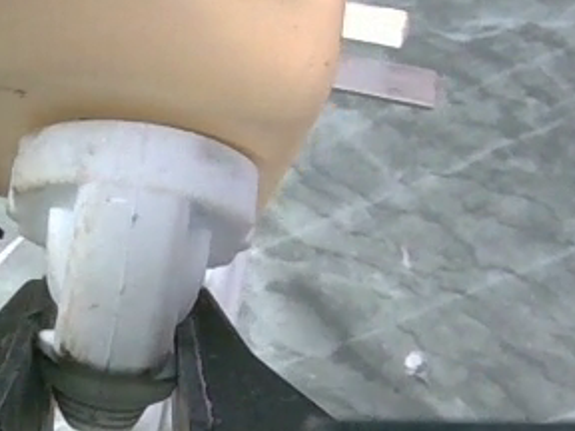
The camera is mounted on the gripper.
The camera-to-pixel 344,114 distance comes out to 26.9 cm.
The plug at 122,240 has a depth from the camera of 10.3 cm.
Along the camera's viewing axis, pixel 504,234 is 25.3 cm out.
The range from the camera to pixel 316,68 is 10.4 cm.
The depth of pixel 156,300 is 10.6 cm.
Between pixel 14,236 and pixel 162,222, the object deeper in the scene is pixel 14,236.
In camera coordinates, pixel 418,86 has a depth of 26.6 cm.
